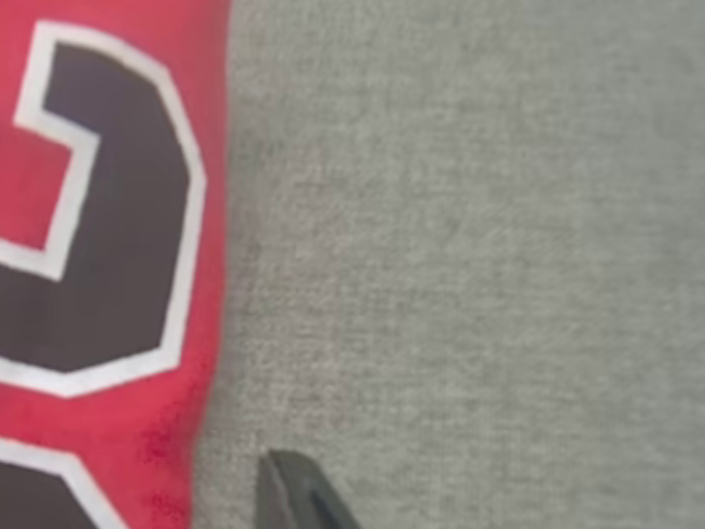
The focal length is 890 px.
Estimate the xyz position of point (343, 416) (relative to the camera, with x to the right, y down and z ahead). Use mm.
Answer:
(-1, 19, 117)

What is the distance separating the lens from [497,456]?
11.3 cm

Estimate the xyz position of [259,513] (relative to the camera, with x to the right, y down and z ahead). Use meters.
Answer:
(-0.010, 0.029, 0.104)

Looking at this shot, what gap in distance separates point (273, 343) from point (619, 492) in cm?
4.5

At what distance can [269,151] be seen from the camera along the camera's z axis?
0.496 feet

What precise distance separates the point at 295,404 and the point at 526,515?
0.030m

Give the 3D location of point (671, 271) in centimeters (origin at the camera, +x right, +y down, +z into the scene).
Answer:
(4.0, 0.2, 13.4)

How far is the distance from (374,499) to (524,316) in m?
0.034

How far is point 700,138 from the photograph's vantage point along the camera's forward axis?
152 millimetres

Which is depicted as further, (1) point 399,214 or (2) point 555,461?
(1) point 399,214

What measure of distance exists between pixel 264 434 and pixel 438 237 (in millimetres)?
41

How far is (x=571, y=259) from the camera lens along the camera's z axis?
0.136 metres

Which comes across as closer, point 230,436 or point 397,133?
point 230,436

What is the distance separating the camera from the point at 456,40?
172 millimetres

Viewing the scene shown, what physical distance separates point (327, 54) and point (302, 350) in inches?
2.63

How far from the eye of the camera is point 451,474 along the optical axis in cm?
11.1

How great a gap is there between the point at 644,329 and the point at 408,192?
38 millimetres

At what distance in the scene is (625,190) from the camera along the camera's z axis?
0.145 m

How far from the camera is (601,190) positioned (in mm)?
145

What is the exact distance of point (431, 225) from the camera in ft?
0.460
